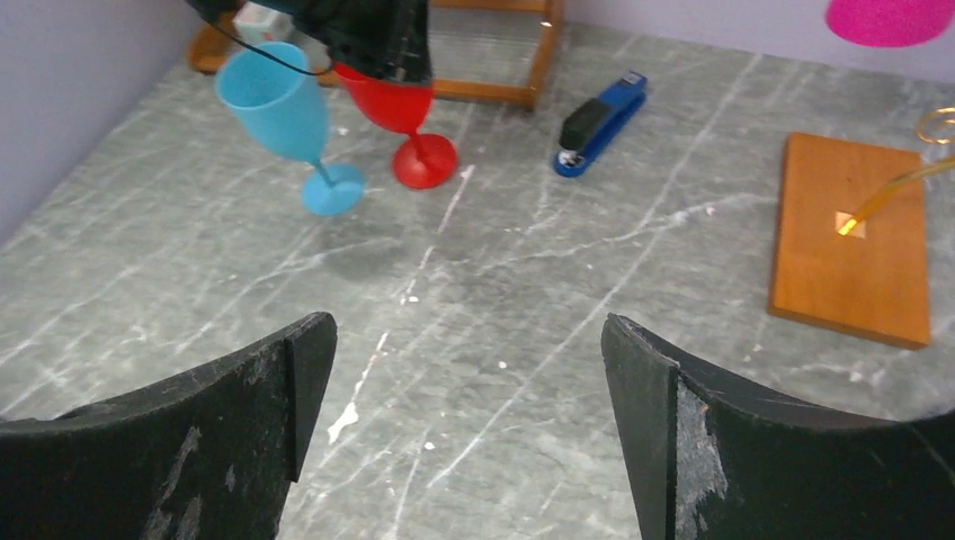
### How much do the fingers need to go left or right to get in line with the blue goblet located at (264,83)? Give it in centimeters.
21.0 left

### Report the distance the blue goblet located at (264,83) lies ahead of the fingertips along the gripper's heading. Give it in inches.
13.9

